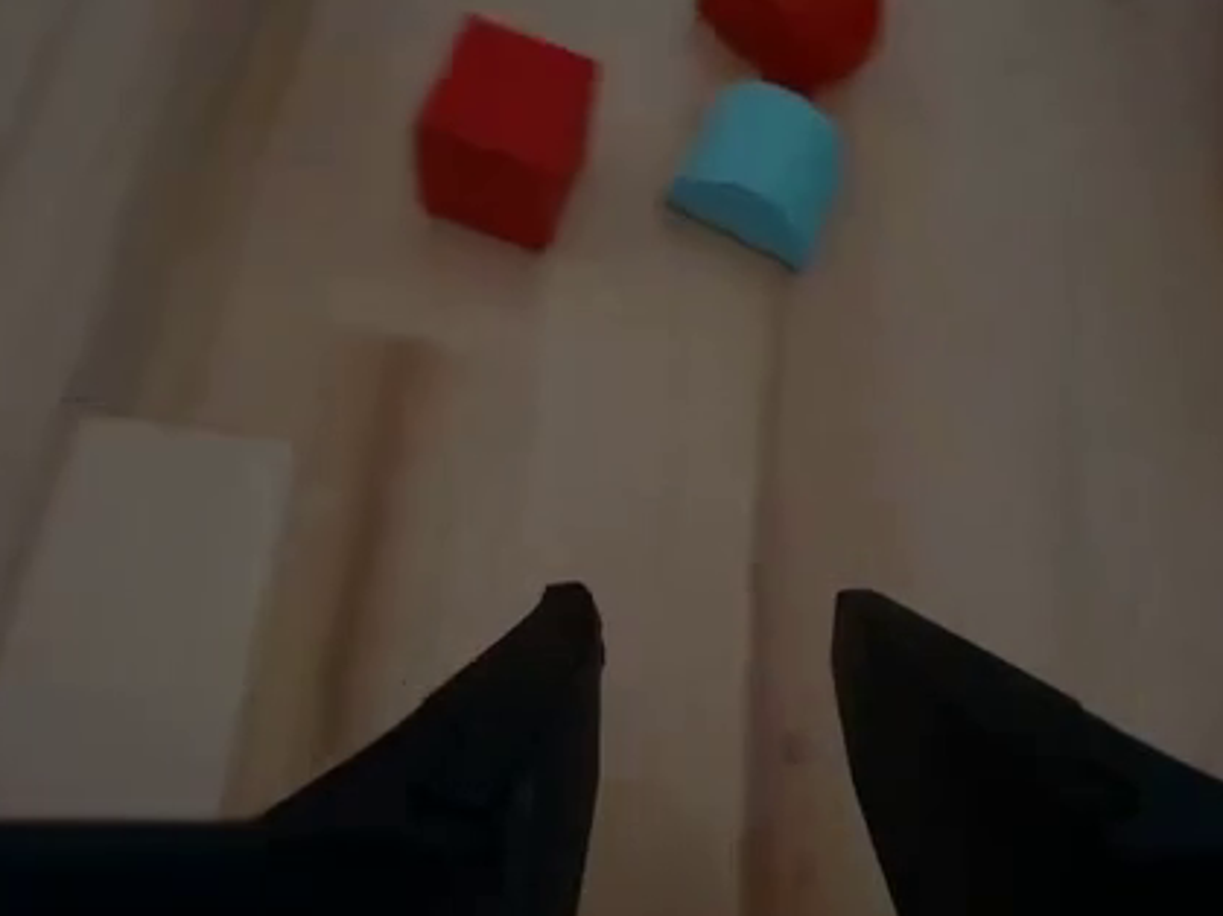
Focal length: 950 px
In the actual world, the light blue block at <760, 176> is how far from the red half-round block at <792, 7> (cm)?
4.8cm
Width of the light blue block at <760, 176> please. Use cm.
3.3cm
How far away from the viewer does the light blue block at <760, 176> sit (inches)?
8.1in
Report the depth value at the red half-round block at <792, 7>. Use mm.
220mm
